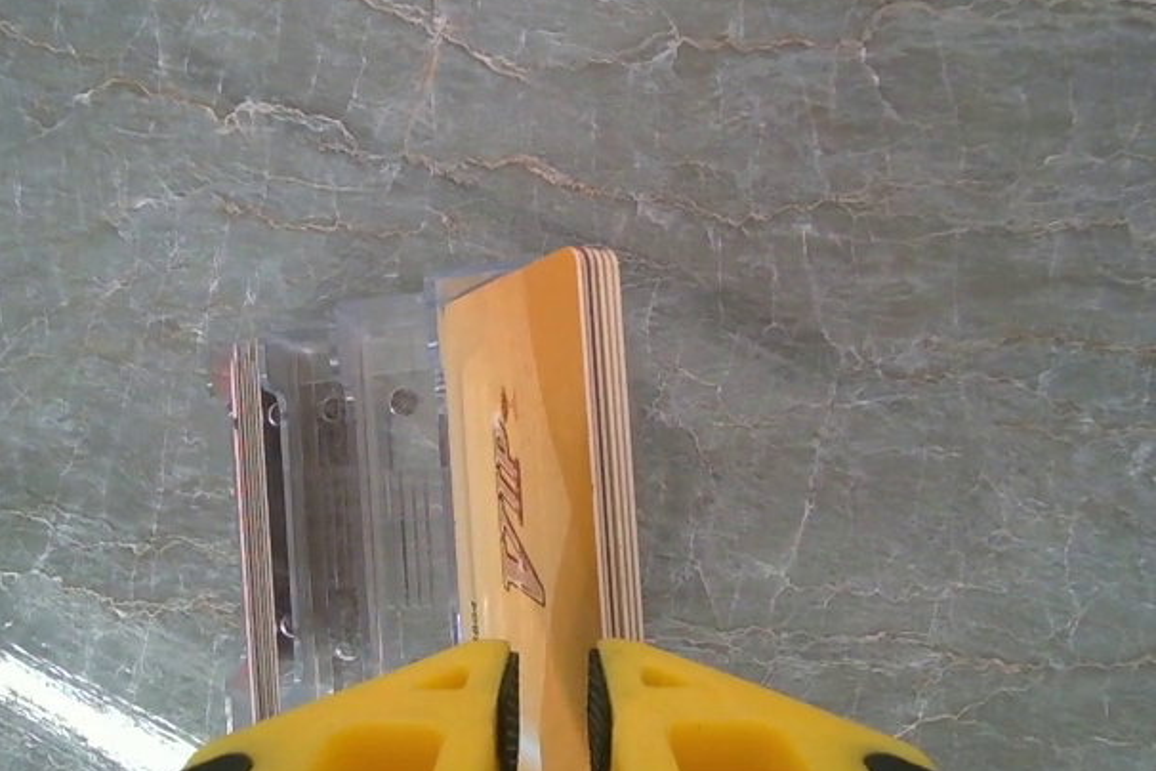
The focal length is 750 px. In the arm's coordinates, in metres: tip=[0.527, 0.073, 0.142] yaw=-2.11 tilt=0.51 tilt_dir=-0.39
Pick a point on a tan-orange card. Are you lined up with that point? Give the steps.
Tan-orange card: pixel (536, 476)
Going straight down, the gripper lands at: (562, 648)
Offset right in the picture ≈ -0.004 m
Offset up in the picture ≈ 0.023 m
Picture right, in the arm's axes = (cos(yaw), sin(yaw)) = (cos(-2.11), sin(-2.11)) = (-0.513, -0.858)
Picture up, in the arm's axes = (-sin(yaw), cos(yaw)) = (0.858, -0.513)
Move = offset right × picture right + offset up × picture up = -0.004 × (-0.513, -0.858) + 0.023 × (0.858, -0.513) = (0.022, -0.008) m
Target = tip + move = (0.527, 0.073) + (0.022, -0.008) = (0.549, 0.065) m
Length of the move = √(0.022² + (-0.008)²) = 0.023 m
Lined up (within 0.02 m)? 0.023 ≥ 0.02, so no
